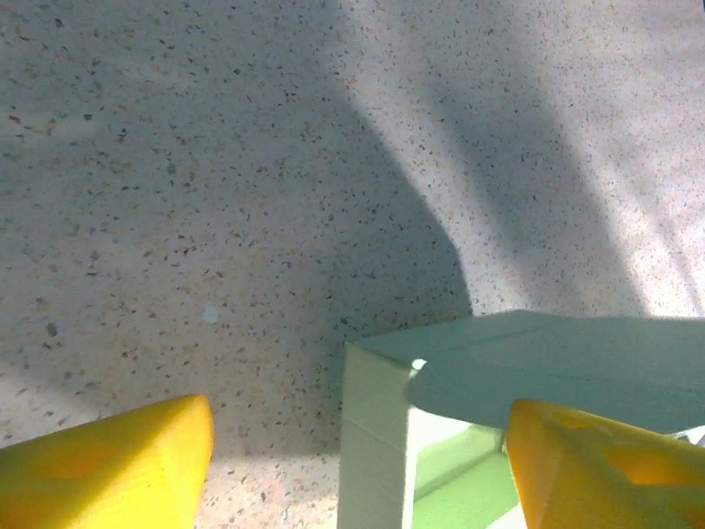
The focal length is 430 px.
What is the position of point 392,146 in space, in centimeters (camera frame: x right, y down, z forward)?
(2.5, -7.3, 26.6)

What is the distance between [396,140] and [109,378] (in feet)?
0.660

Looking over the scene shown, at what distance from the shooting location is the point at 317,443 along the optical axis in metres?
0.229

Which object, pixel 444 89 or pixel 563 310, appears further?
pixel 563 310

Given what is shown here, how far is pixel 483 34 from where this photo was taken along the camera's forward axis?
0.314 meters

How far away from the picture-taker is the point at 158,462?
7.1 centimetres

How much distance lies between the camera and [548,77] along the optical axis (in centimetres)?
35.0

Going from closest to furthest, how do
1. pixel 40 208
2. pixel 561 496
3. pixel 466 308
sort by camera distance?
pixel 561 496 → pixel 40 208 → pixel 466 308

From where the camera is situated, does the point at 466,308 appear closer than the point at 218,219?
No

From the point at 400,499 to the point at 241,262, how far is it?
0.422 feet

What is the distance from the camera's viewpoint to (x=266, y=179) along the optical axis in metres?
0.224

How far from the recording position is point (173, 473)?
0.250ft

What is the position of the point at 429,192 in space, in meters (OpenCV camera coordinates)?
(0.050, -0.046, 0.278)

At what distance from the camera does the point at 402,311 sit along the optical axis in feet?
0.859

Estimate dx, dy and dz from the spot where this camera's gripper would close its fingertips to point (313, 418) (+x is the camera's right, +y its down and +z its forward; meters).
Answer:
(-0.022, 0.048, 0.135)

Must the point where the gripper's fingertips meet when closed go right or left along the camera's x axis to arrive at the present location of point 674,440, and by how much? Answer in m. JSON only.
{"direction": "right", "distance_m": 0.051}

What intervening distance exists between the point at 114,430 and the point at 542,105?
0.368m

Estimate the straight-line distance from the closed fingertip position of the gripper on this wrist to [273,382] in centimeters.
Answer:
13.5

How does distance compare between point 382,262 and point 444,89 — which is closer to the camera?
point 382,262

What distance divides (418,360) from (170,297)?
0.379ft

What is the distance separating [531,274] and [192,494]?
29.4 cm

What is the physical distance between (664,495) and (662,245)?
462 mm

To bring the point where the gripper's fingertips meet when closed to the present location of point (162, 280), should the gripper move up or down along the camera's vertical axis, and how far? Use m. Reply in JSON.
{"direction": "up", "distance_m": 0.027}

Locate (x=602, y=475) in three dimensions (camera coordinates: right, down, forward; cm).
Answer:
(3.5, 3.0, 6.0)

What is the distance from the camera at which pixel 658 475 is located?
0.222ft

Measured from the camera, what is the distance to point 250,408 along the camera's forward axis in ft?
0.696

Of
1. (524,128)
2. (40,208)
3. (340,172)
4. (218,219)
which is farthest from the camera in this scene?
(524,128)
